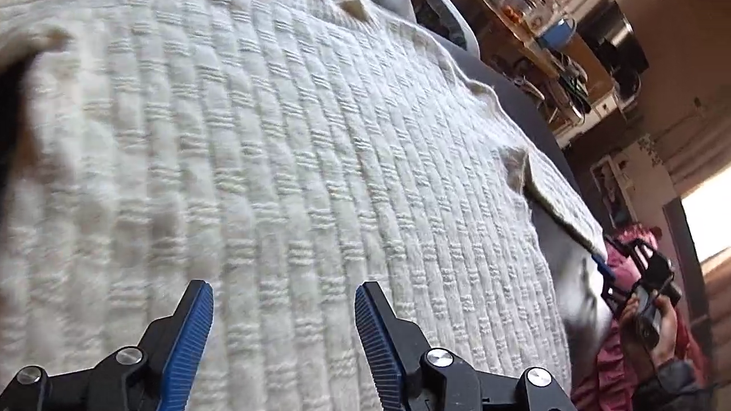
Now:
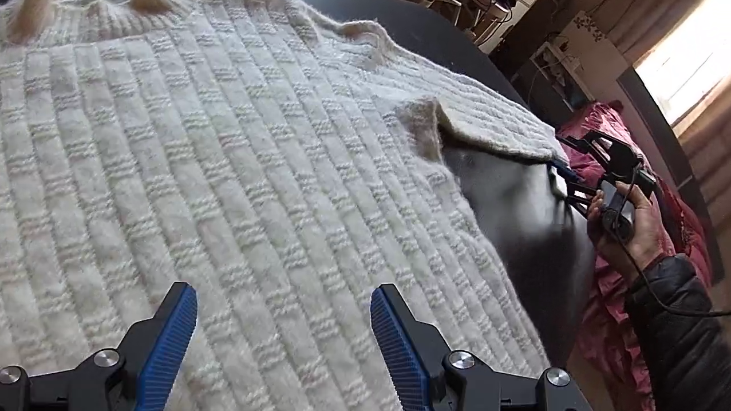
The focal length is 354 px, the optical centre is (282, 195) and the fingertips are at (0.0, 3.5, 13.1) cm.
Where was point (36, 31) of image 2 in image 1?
out of view
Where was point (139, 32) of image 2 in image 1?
[349, 28]
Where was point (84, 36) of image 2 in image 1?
[312, 12]
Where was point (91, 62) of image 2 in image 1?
[320, 31]
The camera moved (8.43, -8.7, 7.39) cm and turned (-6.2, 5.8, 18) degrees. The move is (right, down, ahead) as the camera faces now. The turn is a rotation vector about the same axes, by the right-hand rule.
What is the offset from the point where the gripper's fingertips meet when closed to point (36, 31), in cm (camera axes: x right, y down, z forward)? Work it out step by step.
In image 1: out of view, so can't triangulate
Depth by eye ≈ 19.2 cm
Right of the camera ≈ -18.1 cm
Down from the camera ≈ -12.0 cm
Offset = (right, down, depth) − fingertips = (-18.1, -12.0, 19.2) − (0.0, 3.5, 13.1) = (-18.1, -15.5, 6.1) cm
Between the fingers? no
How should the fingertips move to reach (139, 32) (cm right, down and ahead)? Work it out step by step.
In image 1: (349, 28)
Lens distortion: too large to triangulate
Depth by eye ≈ 23.4 cm
Right of the camera ≈ -10.9 cm
Down from the camera ≈ -12.4 cm
Offset = (right, down, depth) − fingertips = (-10.9, -12.4, 23.4) − (0.0, 3.5, 13.1) = (-10.9, -15.9, 10.3) cm
Between the fingers? no
